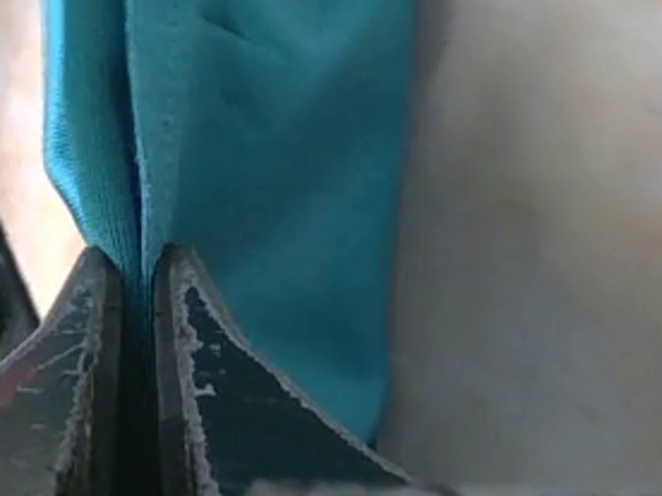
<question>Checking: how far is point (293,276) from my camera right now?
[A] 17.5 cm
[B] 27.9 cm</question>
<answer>A</answer>
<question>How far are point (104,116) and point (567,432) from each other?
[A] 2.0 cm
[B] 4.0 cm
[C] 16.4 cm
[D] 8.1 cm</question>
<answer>D</answer>
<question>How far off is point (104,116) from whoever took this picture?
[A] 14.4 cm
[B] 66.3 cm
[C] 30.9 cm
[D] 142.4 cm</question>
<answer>A</answer>
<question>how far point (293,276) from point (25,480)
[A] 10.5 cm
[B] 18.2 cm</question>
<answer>A</answer>
